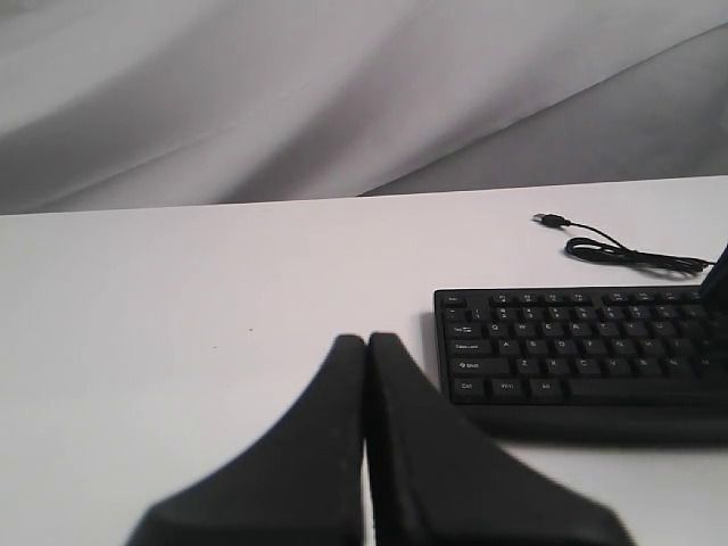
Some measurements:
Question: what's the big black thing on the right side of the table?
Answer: a computer keyboard

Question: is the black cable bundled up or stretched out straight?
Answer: the cable is bundled up, with just its plug end sticking out.

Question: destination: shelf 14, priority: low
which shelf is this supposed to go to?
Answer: it should go to shelf 14.

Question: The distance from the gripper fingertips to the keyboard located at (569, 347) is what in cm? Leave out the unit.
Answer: 28.5

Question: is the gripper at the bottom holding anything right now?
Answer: no, the gripper isn't holding anything.

